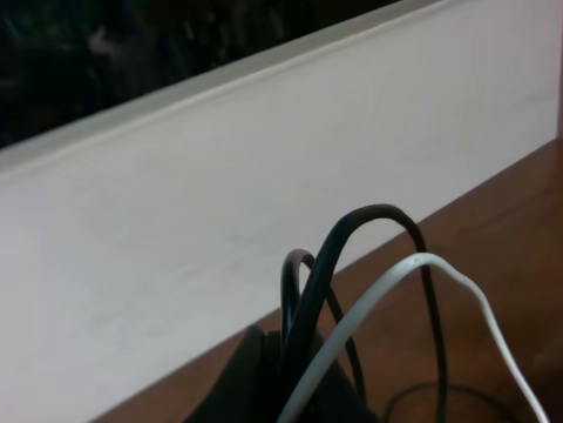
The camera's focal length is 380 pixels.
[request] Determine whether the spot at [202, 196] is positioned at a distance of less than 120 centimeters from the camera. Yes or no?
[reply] Yes.
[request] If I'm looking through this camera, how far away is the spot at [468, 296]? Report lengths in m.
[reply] Approx. 0.554 meters.
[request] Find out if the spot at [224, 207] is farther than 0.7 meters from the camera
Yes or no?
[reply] No.
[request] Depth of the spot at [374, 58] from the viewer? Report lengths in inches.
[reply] Approx. 22.5 inches.
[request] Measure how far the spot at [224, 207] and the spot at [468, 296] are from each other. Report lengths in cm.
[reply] Approx. 37.7 centimeters.
